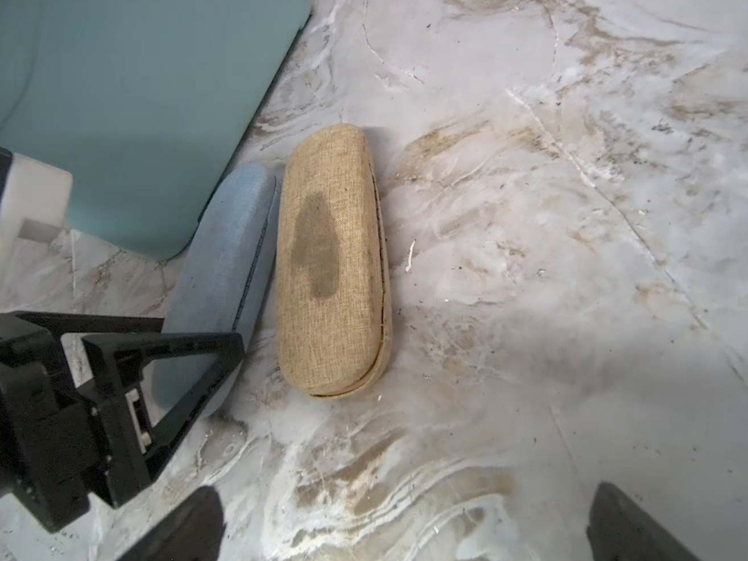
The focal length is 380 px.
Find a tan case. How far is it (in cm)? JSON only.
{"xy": [332, 283], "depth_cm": 19.8}
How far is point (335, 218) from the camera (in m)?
0.213
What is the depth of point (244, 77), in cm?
30.5
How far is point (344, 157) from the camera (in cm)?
22.7
